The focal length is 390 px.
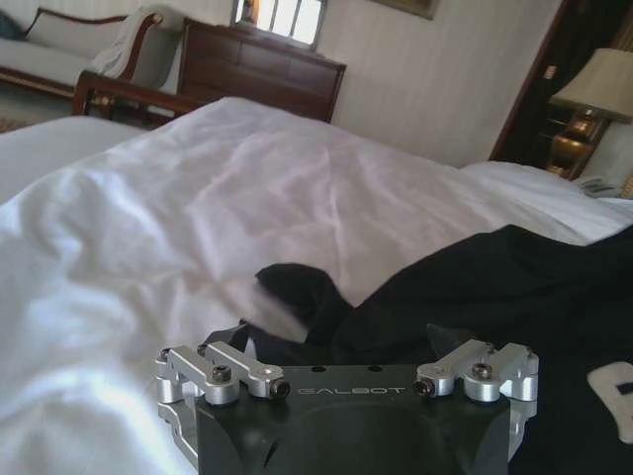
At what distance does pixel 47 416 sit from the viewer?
0.218 m

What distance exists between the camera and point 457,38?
3.166 metres

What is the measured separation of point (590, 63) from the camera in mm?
2118

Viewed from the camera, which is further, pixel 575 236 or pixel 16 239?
pixel 575 236

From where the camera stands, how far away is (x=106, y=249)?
38.7cm

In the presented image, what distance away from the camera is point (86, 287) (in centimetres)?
32.1

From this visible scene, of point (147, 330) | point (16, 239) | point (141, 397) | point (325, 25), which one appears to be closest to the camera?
point (141, 397)

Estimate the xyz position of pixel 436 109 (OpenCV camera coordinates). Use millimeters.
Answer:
(1046, -1169, 3402)

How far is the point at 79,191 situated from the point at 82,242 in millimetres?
121

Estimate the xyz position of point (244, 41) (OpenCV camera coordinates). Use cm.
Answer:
(-50.5, -140.7, 270.4)

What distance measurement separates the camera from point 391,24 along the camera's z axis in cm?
310.5

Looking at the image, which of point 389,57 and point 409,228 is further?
point 389,57

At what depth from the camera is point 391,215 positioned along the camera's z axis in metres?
0.733

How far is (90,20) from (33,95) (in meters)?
0.738

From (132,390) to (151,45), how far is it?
9.429ft

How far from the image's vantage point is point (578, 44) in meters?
2.997

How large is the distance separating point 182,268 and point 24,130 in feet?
3.527

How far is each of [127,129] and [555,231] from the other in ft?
4.616

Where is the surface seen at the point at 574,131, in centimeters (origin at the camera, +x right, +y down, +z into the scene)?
(148.9, -64.7, 223.7)

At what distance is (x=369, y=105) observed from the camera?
11.041 ft

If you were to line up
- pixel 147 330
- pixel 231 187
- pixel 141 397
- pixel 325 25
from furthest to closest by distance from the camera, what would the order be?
1. pixel 325 25
2. pixel 231 187
3. pixel 147 330
4. pixel 141 397

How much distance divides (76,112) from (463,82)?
9.820 feet

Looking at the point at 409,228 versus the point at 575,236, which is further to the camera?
the point at 575,236
